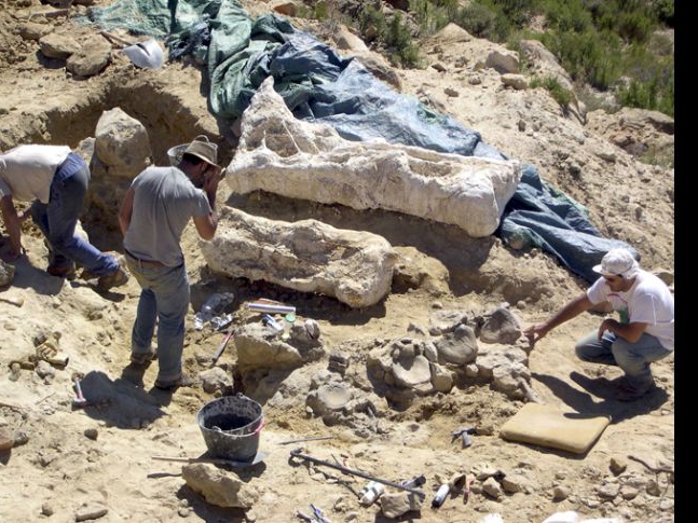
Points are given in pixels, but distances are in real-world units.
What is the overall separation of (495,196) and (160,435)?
3499 millimetres

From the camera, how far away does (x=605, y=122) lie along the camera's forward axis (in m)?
11.4

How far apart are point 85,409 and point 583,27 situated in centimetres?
1251

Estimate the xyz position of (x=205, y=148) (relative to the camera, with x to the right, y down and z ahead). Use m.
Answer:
(-0.91, -0.72, 5.26)

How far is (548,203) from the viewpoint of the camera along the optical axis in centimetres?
769

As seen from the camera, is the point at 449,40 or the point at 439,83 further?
the point at 449,40

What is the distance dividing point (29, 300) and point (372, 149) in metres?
3.11

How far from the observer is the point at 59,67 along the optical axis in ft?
30.6

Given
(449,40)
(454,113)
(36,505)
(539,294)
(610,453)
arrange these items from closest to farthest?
(36,505)
(610,453)
(539,294)
(454,113)
(449,40)

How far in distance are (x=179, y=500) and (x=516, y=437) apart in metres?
2.02

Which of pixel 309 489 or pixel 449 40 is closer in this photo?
pixel 309 489

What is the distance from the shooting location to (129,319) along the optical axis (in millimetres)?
6462

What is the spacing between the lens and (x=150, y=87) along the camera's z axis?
9.01 m

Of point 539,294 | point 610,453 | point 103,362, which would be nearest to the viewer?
point 610,453

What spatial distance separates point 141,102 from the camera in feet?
29.7

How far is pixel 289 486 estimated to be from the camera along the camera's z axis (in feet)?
14.8

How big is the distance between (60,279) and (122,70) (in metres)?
3.70

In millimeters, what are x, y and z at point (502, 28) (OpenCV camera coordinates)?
(2432, -3702, 13237)

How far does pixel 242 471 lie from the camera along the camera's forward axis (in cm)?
459

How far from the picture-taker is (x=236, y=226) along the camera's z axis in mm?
6754

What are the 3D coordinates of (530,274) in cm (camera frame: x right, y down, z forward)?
(150, 11, 689)

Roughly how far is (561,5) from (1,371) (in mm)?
13034

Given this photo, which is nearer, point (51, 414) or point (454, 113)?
point (51, 414)
